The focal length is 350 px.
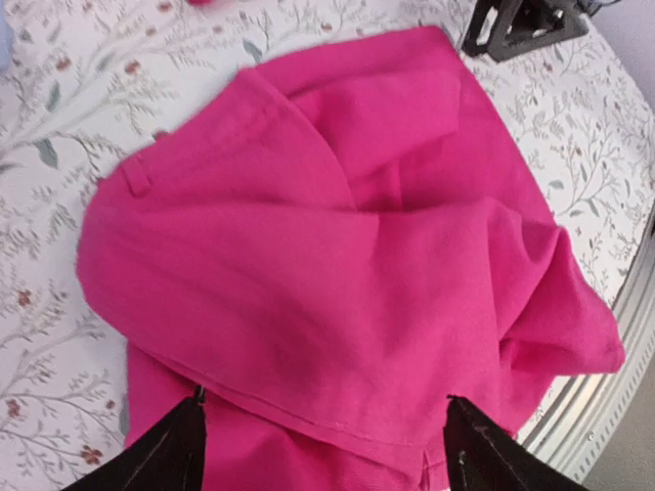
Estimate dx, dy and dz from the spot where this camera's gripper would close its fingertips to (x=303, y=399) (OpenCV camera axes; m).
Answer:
(-0.010, 0.018, 0.050)

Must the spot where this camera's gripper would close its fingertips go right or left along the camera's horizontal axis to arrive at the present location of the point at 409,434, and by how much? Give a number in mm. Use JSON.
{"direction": "right", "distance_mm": 41}

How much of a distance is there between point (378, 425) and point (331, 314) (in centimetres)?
5.7

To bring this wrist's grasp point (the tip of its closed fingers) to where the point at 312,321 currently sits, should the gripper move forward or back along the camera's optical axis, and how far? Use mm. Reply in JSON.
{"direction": "forward", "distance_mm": 64}

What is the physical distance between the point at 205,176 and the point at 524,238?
8.18 inches

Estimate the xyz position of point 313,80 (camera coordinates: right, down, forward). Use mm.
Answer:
(-8, -123, 249)

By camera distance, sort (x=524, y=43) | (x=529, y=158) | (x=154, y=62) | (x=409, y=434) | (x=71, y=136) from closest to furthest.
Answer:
(x=409, y=434)
(x=524, y=43)
(x=71, y=136)
(x=154, y=62)
(x=529, y=158)

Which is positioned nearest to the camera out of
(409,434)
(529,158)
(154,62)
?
(409,434)

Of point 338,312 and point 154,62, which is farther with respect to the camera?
point 154,62

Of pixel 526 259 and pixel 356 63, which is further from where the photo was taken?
pixel 356 63

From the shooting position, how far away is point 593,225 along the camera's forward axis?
30.9 cm

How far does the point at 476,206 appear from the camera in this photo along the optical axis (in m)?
0.21

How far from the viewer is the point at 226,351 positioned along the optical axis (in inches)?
5.98

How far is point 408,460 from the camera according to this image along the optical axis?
0.474 ft

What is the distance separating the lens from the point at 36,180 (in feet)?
0.67

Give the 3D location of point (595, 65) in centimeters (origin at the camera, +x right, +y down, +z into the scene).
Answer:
(41.1, -26.6, 37.3)

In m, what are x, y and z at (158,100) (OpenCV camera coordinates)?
(-0.129, -0.109, 0.235)

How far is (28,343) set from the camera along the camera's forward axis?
0.613 ft

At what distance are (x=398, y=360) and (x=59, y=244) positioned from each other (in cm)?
23.9

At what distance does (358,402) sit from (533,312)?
0.14 m

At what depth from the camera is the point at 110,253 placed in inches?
6.14

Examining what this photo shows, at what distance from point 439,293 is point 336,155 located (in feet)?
0.35

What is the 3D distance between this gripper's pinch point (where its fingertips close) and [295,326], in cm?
6.6

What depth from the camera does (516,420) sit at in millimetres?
243

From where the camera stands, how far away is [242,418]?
0.15 meters

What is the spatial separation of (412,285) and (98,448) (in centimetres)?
24.6

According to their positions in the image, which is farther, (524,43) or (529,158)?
(529,158)
